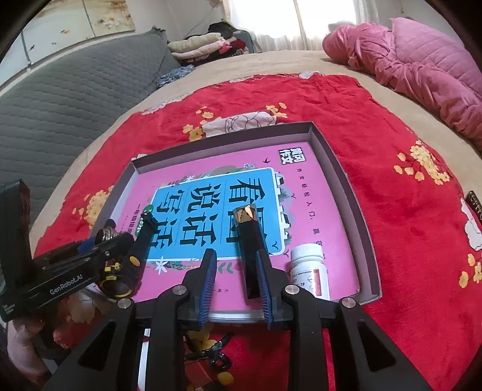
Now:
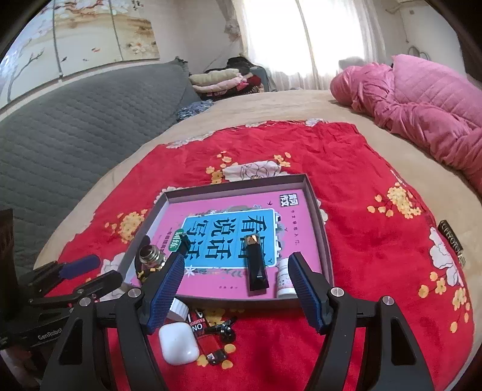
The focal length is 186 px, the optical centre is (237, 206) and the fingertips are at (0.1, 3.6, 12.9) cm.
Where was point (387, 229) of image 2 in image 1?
[422, 196]
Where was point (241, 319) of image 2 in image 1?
[238, 337]
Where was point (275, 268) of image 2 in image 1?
[284, 257]
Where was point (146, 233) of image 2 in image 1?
[110, 216]
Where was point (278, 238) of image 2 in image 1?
[283, 209]
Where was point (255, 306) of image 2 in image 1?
[257, 317]
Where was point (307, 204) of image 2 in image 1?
[318, 160]
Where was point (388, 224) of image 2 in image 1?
[421, 190]
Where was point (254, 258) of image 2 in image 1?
[250, 242]
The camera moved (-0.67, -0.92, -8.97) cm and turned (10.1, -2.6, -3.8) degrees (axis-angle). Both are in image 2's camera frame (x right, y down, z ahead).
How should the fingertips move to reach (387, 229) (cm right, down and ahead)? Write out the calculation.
Match in image 1: (422, 196)
Lens distortion: too large to triangulate
Depth by eye ≈ 22.0 cm
Right of the camera ≈ 23.6 cm
Down from the camera ≈ 3.7 cm
From the fingertips = (right, down, depth) − fingertips = (23.6, 3.7, 22.0) − (0.1, 3.6, 12.9) = (23.5, 0.1, 9.1) cm
Is that point where the fingertips would close? no
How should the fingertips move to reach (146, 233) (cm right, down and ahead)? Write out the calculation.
Match in image 1: (110, 216)
Lens distortion: too large to triangulate
Depth by eye ≈ 32.4 cm
Right of the camera ≈ -17.5 cm
Down from the camera ≈ 5.3 cm
From the fingertips = (right, down, depth) − fingertips = (-17.5, 5.3, 32.4) − (0.1, 3.6, 12.9) = (-17.6, 1.7, 19.5) cm
Is that point where the fingertips would close? no
